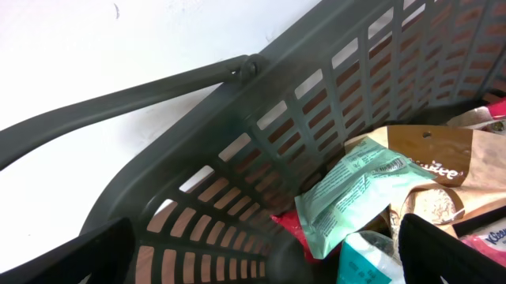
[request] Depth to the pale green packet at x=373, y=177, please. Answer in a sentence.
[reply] Measured from the camera, the pale green packet at x=373, y=177 is 234 millimeters away.
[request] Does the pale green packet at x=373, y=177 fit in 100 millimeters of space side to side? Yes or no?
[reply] Yes.
